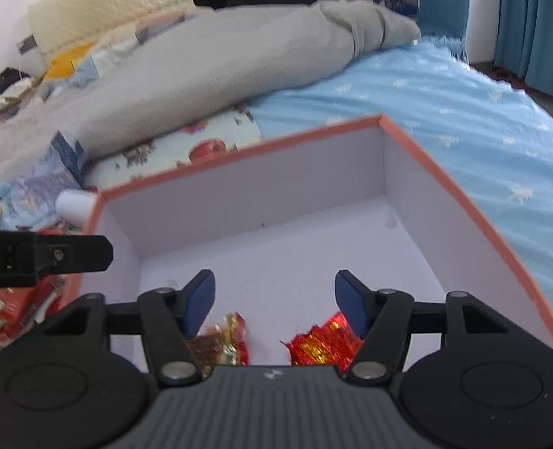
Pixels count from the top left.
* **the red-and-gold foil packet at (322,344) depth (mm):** 267
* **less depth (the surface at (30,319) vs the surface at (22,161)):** surface at (30,319)
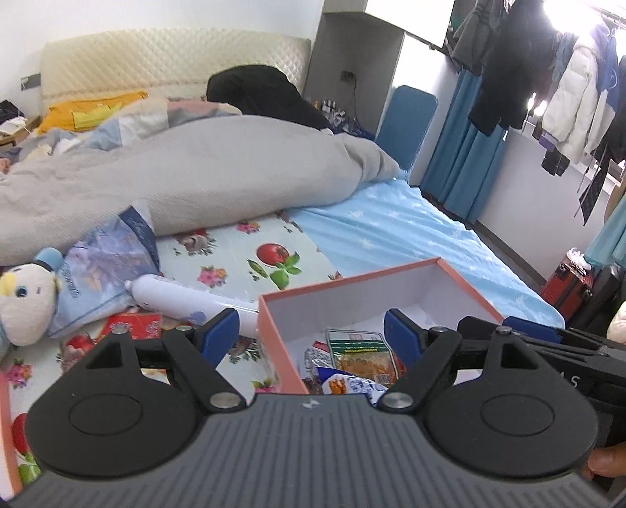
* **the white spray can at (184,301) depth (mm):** 398
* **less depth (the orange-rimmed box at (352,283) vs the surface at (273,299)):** surface at (273,299)
